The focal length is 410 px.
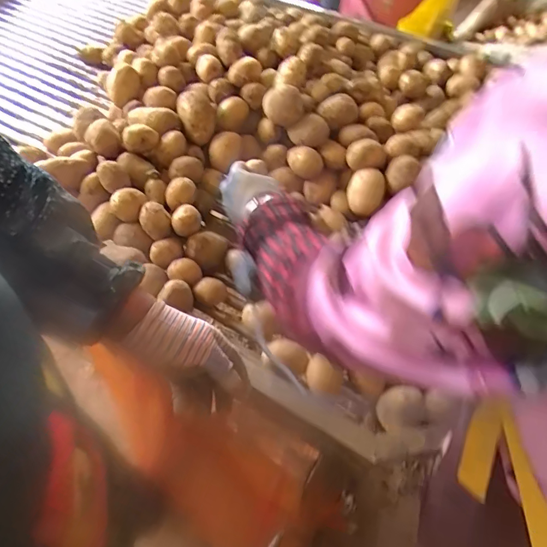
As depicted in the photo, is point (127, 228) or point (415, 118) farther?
point (415, 118)

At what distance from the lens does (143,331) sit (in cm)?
40.6

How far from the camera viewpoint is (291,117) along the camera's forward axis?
697 mm

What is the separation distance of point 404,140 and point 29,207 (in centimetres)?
58.8

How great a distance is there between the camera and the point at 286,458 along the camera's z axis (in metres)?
0.832

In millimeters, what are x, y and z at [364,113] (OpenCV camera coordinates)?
(178, -313, 806)

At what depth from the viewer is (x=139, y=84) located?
0.781 metres

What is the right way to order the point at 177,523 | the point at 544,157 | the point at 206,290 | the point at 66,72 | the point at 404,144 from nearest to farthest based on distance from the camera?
the point at 544,157 → the point at 206,290 → the point at 404,144 → the point at 66,72 → the point at 177,523

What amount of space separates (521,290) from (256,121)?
26.50 inches

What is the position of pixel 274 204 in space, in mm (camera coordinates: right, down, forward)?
(2, -82, 488)

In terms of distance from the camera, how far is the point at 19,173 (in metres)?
0.360

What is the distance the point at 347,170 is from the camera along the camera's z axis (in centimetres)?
71.9

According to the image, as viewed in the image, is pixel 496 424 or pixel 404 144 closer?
pixel 496 424

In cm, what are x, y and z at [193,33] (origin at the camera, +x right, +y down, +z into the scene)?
(-16.0, -48.1, 82.4)

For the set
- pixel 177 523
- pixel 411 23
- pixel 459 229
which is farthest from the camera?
pixel 411 23

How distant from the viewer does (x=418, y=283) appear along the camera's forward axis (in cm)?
21.9

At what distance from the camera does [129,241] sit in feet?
2.080

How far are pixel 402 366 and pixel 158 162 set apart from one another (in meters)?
0.597

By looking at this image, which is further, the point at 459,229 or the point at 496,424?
the point at 496,424

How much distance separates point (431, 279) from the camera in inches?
8.31

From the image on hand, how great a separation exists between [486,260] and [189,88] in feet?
2.345

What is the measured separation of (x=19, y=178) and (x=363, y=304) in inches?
12.32

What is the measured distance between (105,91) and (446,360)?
923mm
